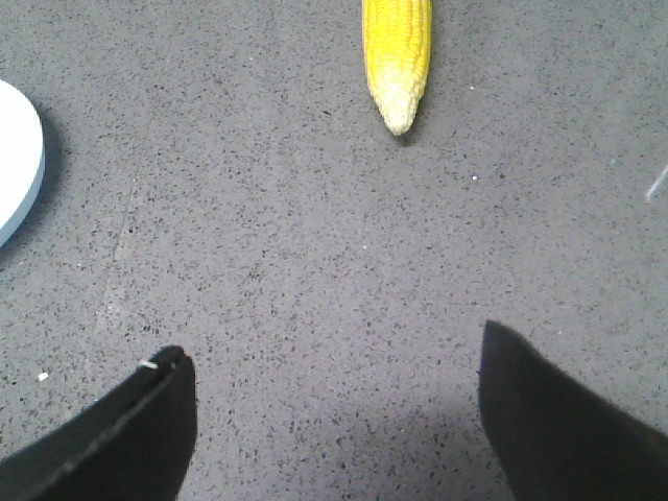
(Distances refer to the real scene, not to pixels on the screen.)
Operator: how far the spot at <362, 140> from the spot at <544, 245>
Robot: About 13.4 centimeters.
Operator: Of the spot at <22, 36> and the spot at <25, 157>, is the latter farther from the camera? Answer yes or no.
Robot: No.
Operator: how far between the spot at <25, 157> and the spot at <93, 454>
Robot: About 31.5 centimeters.
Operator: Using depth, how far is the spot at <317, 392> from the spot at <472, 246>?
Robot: About 12.4 centimeters.
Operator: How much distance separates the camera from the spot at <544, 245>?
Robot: About 30.4 centimeters.
